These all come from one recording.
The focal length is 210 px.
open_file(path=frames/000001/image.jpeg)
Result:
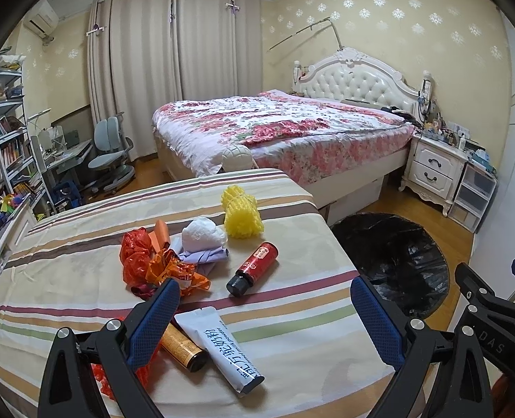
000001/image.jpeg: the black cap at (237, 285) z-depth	196 mm
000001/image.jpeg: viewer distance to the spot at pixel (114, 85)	1817 mm
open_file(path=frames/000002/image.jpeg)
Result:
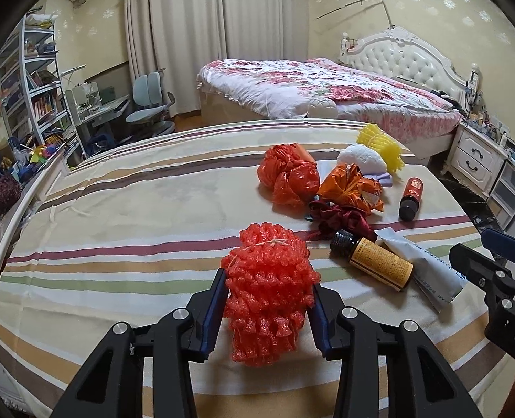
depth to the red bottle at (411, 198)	183 mm
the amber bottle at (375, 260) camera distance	135 mm
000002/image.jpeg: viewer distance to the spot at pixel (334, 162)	274 mm
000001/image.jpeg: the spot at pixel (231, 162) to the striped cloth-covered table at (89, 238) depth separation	290 mm
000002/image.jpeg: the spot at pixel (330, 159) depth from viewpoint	280 mm
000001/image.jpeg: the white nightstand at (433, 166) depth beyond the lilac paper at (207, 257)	1019 mm
